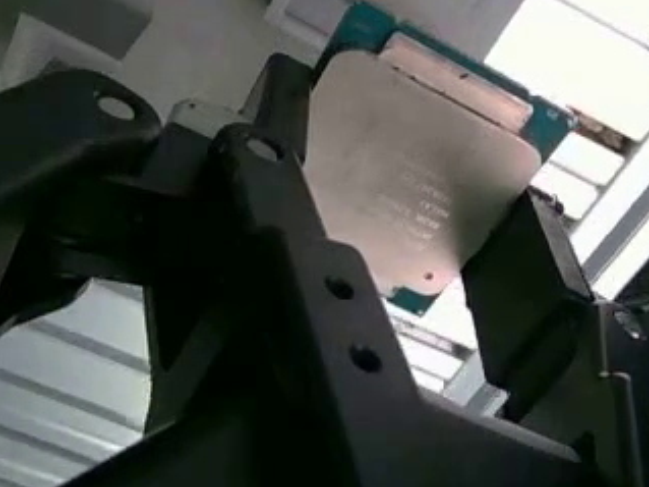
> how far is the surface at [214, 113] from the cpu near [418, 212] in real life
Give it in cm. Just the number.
4.5
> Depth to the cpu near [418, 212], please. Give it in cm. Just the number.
15.2
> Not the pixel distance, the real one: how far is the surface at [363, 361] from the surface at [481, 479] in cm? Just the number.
1.7
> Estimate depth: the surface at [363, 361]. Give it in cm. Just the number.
8.3
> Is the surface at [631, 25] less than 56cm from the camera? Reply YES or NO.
YES
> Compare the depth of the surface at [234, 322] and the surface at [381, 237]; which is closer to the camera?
surface at [234, 322]
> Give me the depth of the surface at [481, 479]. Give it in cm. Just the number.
8.4
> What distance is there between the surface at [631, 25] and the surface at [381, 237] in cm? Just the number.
17.2
